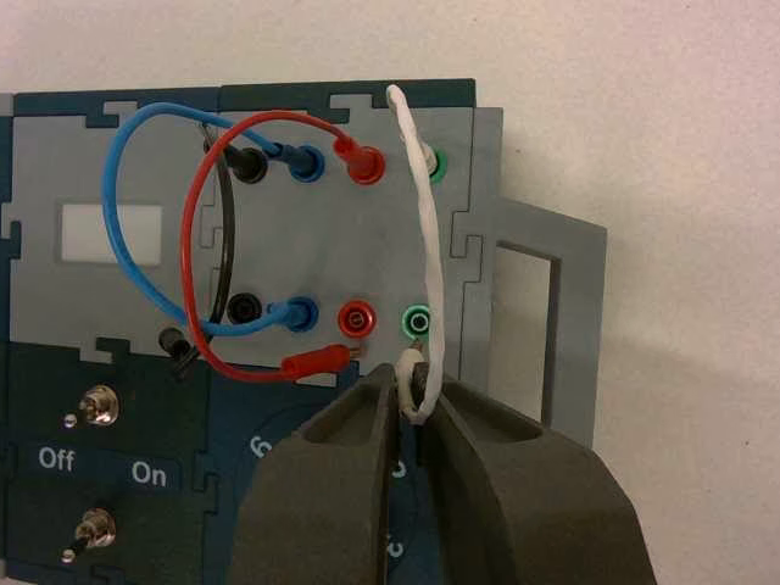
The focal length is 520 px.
What's the grasp width for the empty red socket?
=> 1.5 centimeters
Need depth of the toggle switches from the camera.
=> 21.3 centimeters
Please report the distance between the lens and the empty red socket.
=> 19.4 centimeters
